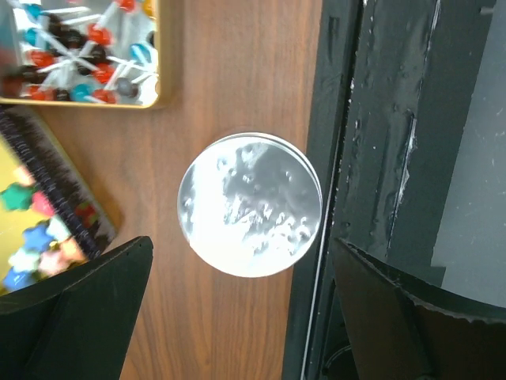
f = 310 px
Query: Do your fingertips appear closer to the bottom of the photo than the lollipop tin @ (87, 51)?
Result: yep
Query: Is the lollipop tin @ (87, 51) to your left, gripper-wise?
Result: yep
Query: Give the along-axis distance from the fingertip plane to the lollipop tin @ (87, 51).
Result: 15.7 centimeters
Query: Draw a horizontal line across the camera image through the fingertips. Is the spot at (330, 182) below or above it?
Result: above
